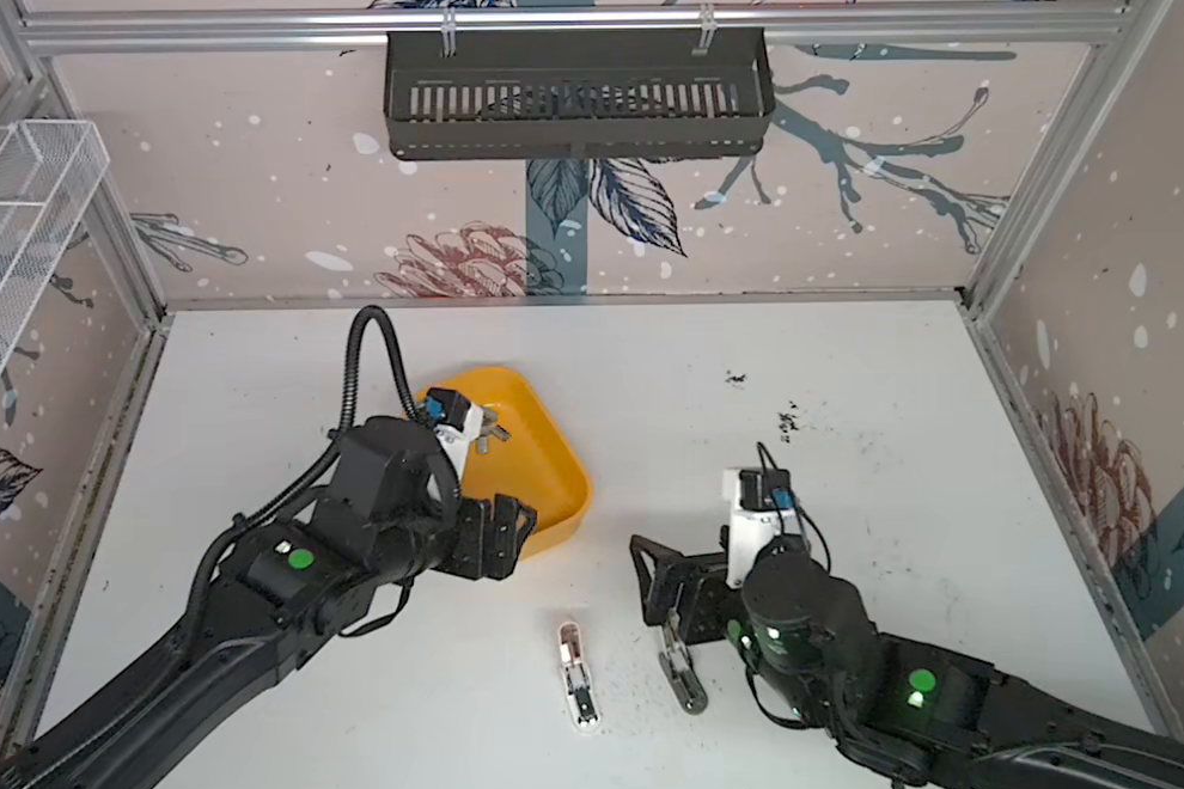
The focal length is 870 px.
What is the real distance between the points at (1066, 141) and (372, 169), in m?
0.854
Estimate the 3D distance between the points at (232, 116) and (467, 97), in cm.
31.3
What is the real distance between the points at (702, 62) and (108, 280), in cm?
83.3
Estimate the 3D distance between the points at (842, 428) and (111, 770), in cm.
90.3
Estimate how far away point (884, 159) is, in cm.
111.2
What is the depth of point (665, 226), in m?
1.200
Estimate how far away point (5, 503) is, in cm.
95.9
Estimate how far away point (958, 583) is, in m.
0.949
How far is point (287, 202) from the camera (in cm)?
115.8
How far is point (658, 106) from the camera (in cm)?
107.2
